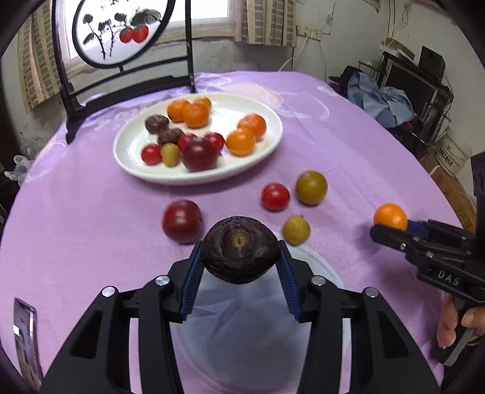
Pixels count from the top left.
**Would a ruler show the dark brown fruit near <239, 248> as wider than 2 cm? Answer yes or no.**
yes

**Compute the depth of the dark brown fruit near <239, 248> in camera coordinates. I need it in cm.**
10.3

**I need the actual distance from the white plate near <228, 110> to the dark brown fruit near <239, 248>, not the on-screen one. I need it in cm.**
30.3

